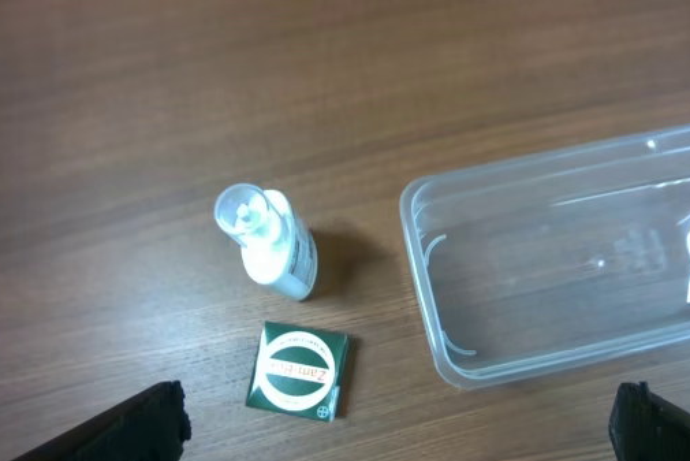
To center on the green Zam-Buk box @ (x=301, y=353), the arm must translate left.
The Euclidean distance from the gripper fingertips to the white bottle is 17 cm.
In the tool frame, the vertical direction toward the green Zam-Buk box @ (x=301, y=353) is down.
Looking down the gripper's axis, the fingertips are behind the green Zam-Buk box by 19 cm.
